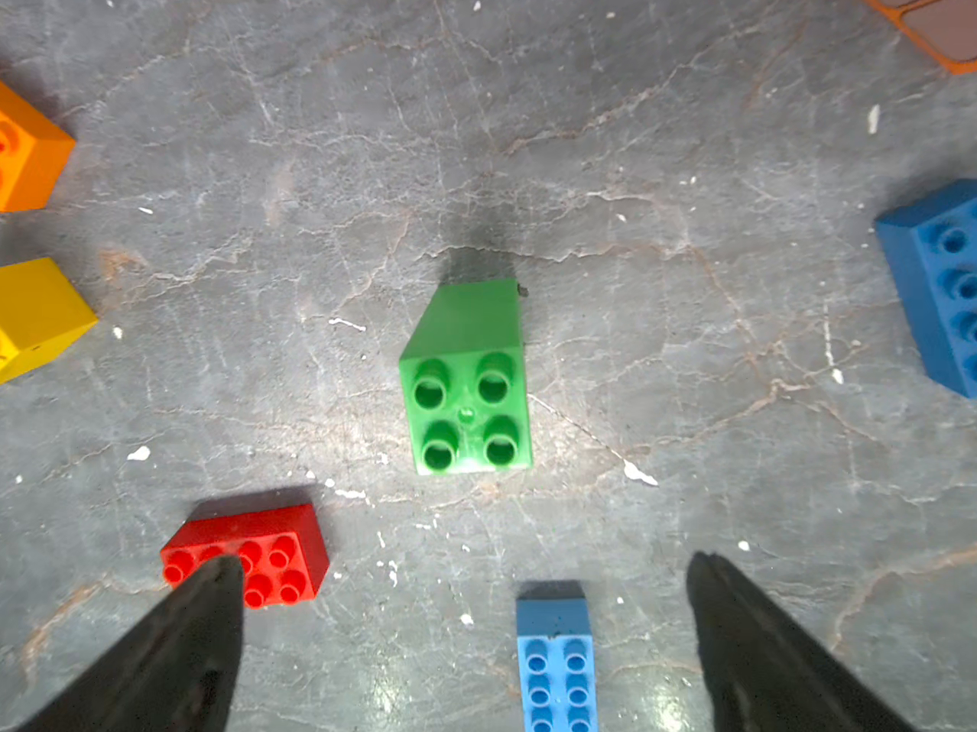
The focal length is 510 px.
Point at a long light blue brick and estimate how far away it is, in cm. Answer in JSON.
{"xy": [554, 675], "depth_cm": 21.8}
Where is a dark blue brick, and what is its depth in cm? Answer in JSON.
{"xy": [973, 286], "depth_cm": 17.1}
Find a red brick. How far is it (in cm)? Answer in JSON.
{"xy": [258, 555], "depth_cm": 21.8}
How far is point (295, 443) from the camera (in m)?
0.225
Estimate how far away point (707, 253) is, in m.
0.194
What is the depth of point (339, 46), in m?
0.188
